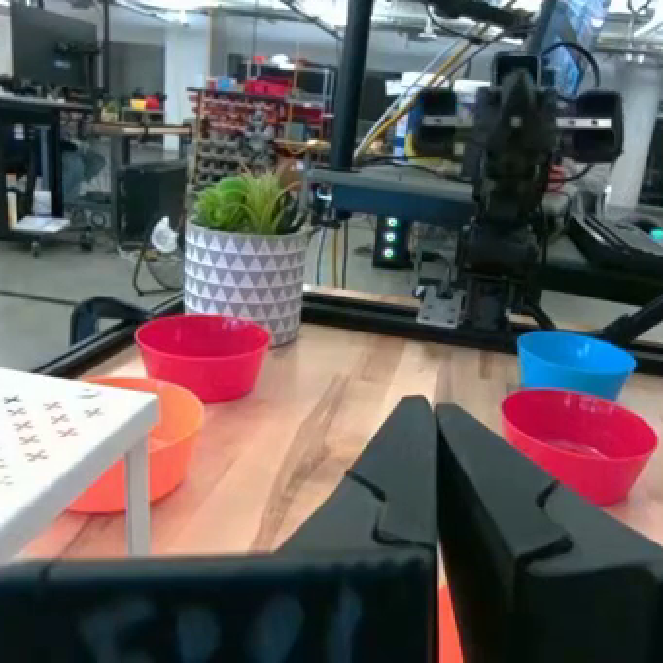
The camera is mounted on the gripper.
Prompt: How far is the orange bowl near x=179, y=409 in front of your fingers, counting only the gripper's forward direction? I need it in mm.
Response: 364mm.

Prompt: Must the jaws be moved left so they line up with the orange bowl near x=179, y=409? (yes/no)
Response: Yes.

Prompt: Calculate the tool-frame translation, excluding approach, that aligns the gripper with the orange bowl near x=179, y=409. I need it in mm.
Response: Left: 178mm, down: 191mm.

